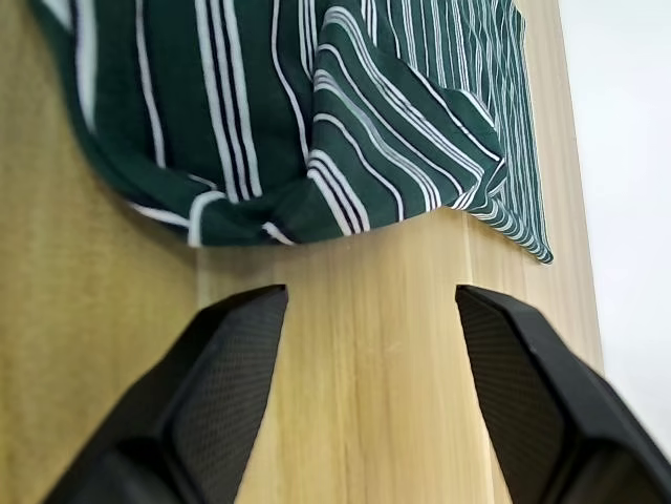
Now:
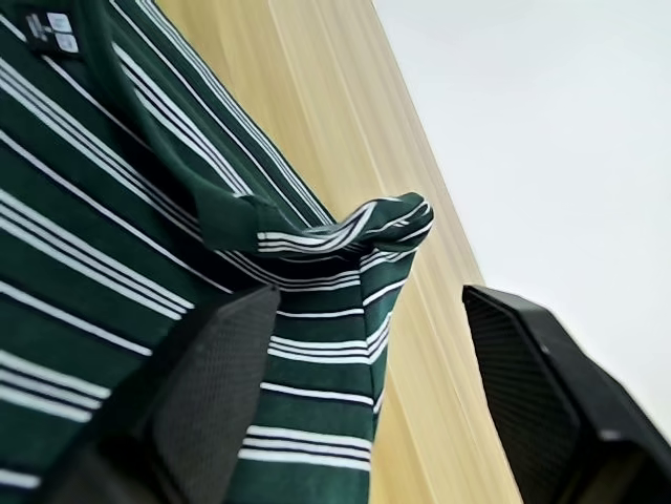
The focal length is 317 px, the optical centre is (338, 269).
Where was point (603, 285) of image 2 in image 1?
out of view
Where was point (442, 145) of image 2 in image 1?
[614, 73]
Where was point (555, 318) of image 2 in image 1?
on the gripper
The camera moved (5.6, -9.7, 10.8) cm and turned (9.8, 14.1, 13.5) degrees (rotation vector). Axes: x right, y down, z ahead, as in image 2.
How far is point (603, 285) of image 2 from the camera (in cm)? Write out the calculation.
Match in image 1: out of view, so can't triangulate
Depth by eye ≈ 51.9 cm
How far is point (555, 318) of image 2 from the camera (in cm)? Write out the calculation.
Match in image 1: it moves with the camera, so can't triangulate
Depth by eye ≈ 6.7 cm
